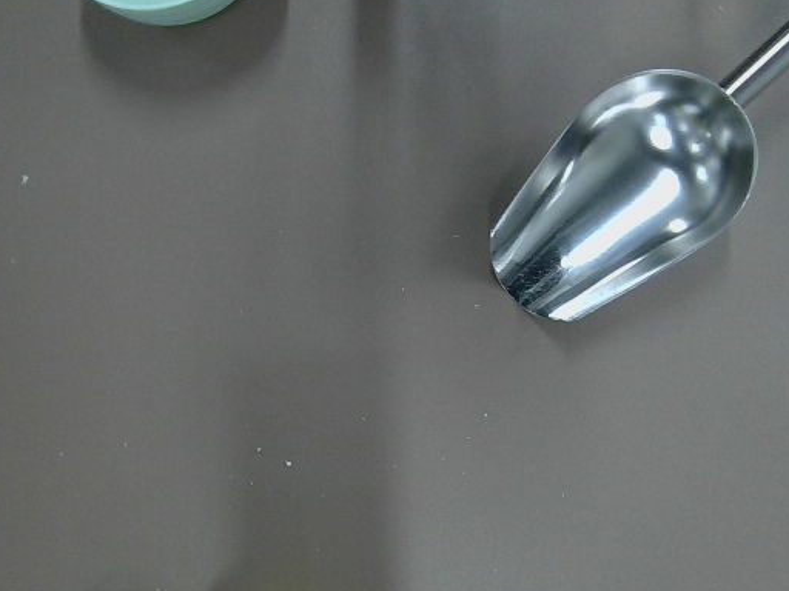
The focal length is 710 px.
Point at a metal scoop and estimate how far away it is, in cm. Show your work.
Position in the image: (647, 174)
Edges: (650, 70), (741, 206)
Span in the image = sqrt((741 - 650)**2 + (206 - 70)**2) = 164 px
Actual span ~ 8.7 cm
Depth = focal length * actual span / span in the image = 710 * 8.7 / 164 = 37.7 cm
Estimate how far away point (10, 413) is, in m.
0.441
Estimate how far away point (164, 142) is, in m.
0.448
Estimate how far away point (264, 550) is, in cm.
41.8
